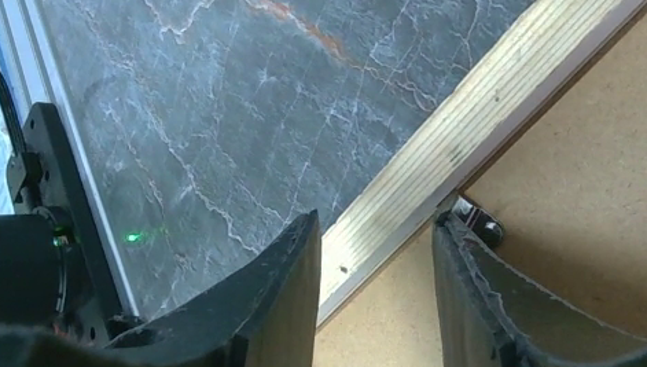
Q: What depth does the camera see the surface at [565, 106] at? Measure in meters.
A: 0.129 meters
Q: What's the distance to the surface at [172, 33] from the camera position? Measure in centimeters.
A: 27.5 centimeters
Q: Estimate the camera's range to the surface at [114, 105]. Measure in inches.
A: 12.5 inches
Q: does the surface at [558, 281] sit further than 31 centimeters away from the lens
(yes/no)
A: No
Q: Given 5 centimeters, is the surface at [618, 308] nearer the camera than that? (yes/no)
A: No
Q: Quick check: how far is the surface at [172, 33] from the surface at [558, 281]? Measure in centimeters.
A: 20.9 centimeters
